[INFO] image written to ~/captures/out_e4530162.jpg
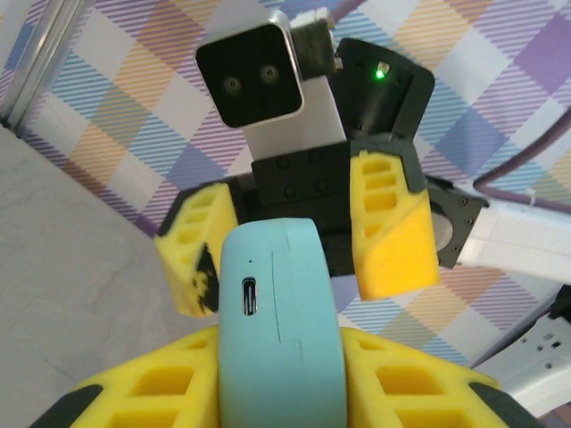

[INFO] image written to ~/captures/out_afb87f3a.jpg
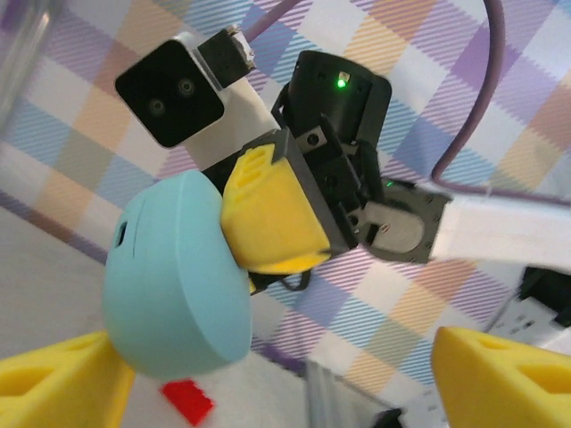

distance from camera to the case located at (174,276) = 2.9 inches
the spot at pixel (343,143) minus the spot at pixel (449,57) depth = -14.5 inches
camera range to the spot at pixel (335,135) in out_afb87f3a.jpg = 6.8 inches
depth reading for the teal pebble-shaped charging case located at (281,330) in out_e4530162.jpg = 2.6 inches
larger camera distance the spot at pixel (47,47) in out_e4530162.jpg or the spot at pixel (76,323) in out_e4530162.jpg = the spot at pixel (47,47) in out_e4530162.jpg
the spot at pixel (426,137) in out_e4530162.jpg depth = 23.9 inches
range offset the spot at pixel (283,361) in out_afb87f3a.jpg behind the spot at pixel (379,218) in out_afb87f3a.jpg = 18.9 inches
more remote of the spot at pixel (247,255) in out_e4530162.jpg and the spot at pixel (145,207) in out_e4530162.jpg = the spot at pixel (145,207) in out_e4530162.jpg
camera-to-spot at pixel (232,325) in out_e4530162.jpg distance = 2.7 inches
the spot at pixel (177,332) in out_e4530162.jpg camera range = 19.1 inches
